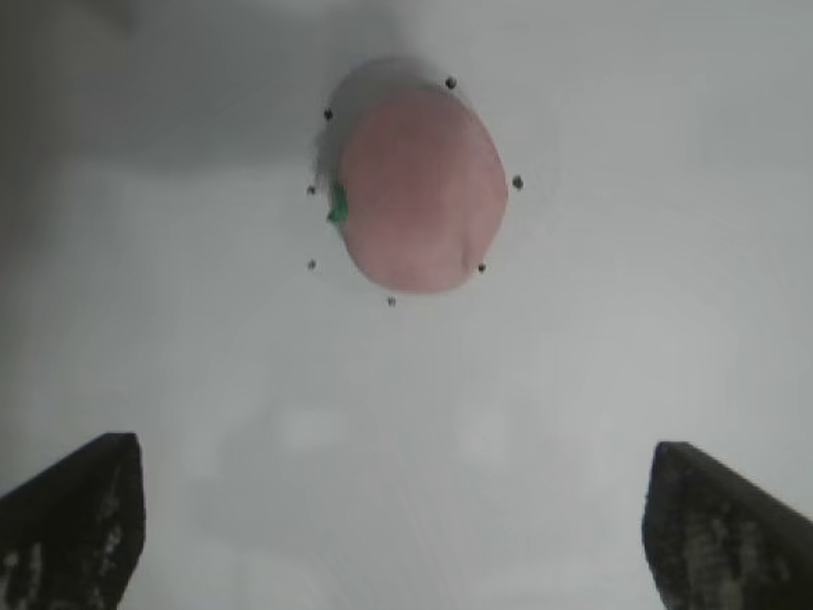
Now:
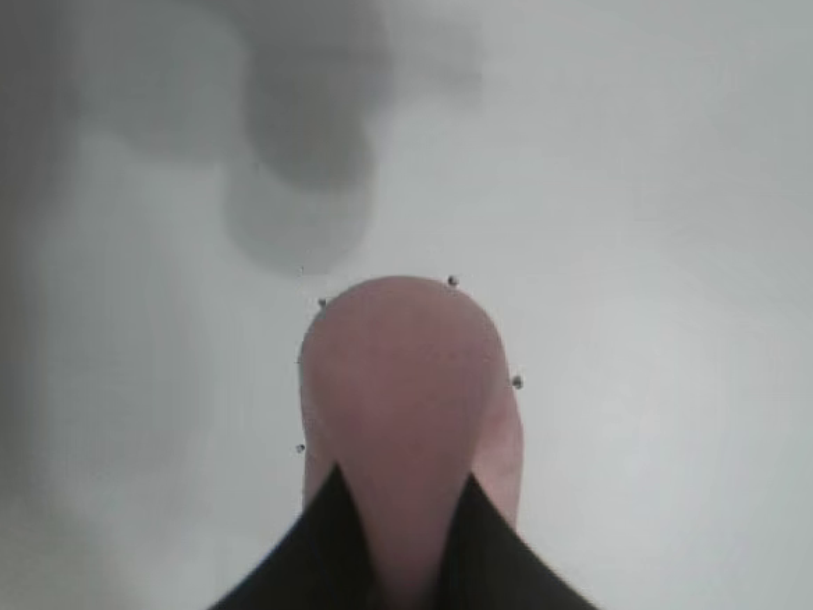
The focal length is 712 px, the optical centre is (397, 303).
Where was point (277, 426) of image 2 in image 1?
[287, 248]
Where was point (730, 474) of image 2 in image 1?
[740, 266]
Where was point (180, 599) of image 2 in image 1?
[200, 435]
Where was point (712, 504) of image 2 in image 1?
[723, 300]
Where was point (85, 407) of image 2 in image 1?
[96, 239]
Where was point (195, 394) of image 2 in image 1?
[204, 220]
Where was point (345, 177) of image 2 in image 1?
out of view
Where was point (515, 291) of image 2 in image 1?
[517, 87]
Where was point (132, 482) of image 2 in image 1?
[147, 316]
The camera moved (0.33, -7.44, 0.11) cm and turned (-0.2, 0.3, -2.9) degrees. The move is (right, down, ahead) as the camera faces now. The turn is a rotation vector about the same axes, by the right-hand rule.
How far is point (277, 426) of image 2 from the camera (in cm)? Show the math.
Match in image 1: (287, 248)
Lens distortion: small
Without the rotation = (287, 248) rotated by (0.2, -0.3, 2.9) degrees = (286, 240)
Disparity in y = 240 - 426 = -186 px
Pixels from centre = 240 - 303 = -63 px
Depth = (focal length * move down - pixels from centre * move ahead) / disparity = (712 * (-7.44) - (-63) * 0.11) / (-186) = (-5297.28 - (-6.93)) / (-186) = -5290.35 / (-186) = 28.4 cm
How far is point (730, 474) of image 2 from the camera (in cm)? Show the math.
Match in image 1: (740, 266)
Lens distortion: small
Without the rotation = (740, 266) rotated by (0.2, -0.3, 2.9) degrees = (737, 281)
Disparity in y = 281 - 474 = -193 px
Pixels from centre = 281 - 303 = -22 px
Depth = (focal length * move down - pixels from centre * move ahead) / disparity = (712 * (-7.44) - (-22) * 0.11) / (-193) = (-5297.28 - (-2.42)) / (-193) = -5294.86 / (-193) = 27.4 cm
